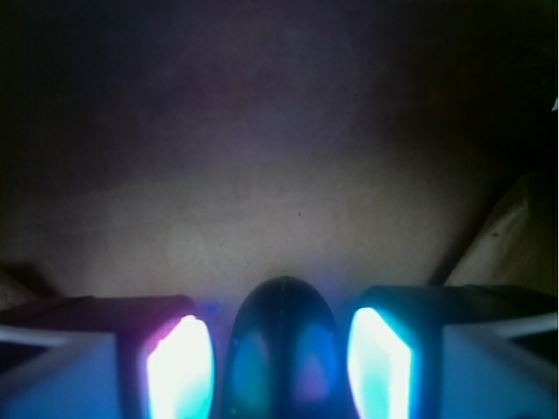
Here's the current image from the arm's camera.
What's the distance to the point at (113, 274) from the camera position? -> In this image, the depth of the point at (113, 274) is roughly 0.086 m.
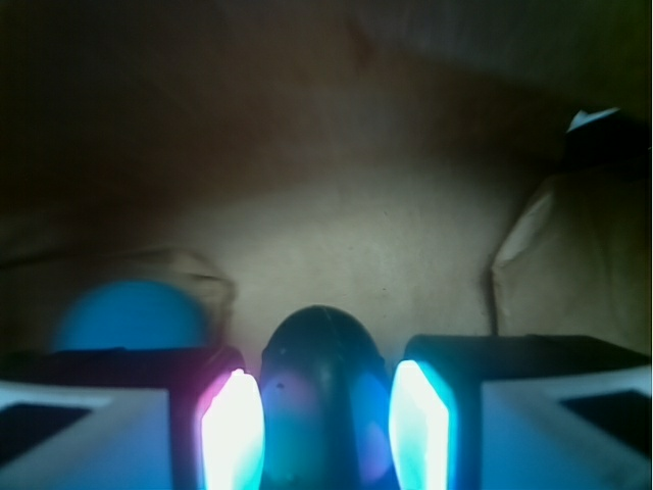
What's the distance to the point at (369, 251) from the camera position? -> In this image, the depth of the point at (369, 251) is roughly 0.115 m.
